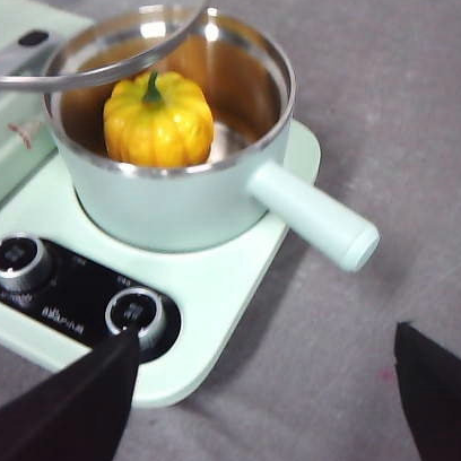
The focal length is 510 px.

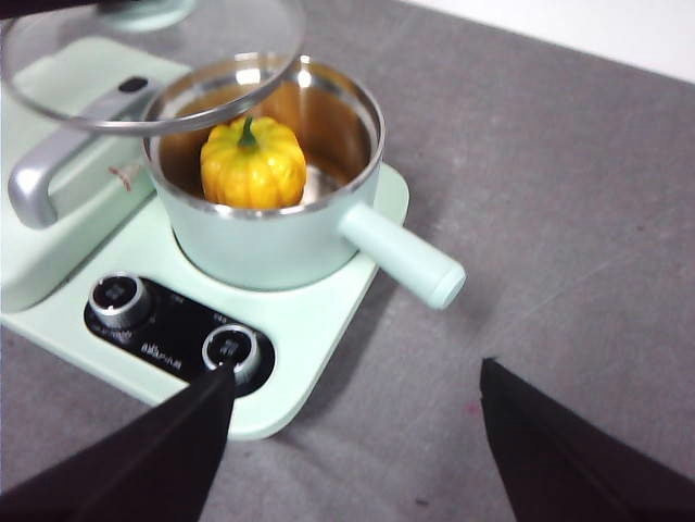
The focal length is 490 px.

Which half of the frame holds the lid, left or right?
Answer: left
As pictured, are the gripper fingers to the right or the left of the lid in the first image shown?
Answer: right
